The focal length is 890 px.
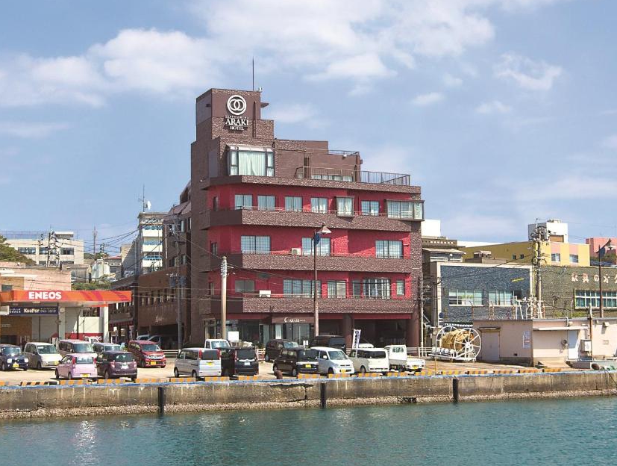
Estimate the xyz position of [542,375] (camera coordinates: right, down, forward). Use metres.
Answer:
(17.48, 10.61, 66.48)

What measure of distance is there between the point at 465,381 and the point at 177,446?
25934 mm

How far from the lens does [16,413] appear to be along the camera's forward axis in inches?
1957

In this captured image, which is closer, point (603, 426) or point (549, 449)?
point (549, 449)

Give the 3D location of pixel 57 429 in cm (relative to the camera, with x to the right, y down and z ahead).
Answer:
(-1354, 1058, 4760)

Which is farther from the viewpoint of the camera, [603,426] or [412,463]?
[603,426]

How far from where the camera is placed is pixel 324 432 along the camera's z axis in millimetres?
48293

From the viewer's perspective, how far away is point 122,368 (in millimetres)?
57656

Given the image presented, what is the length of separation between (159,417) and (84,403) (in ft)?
14.6

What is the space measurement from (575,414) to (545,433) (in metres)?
9.25

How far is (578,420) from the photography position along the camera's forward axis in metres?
55.0

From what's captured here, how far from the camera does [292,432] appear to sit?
48262 mm

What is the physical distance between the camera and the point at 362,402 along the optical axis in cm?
5903

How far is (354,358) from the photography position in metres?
66.3

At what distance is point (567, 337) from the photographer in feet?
260

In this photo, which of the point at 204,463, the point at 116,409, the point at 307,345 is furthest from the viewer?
the point at 307,345

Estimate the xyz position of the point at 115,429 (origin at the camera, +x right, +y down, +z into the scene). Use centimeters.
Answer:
(-1058, 1073, 4831)

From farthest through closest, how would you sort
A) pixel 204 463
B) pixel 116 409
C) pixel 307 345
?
pixel 307 345 → pixel 116 409 → pixel 204 463

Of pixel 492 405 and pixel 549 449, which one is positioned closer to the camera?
pixel 549 449

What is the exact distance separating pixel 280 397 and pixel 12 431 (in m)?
17.3

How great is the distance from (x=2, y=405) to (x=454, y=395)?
30.3 metres

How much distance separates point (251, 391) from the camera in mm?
56102

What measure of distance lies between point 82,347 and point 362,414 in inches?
855
